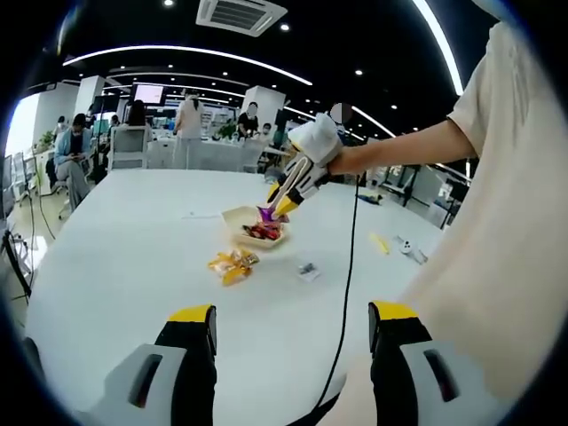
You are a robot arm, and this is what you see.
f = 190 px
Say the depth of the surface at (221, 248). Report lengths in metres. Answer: 0.445
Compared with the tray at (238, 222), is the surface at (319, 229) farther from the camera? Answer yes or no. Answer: Yes
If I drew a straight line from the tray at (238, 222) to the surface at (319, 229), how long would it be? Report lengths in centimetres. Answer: 29.5
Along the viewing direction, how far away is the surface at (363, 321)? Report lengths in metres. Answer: 0.333
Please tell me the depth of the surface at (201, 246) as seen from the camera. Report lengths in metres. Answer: 0.429
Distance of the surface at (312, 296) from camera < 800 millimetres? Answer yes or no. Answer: Yes
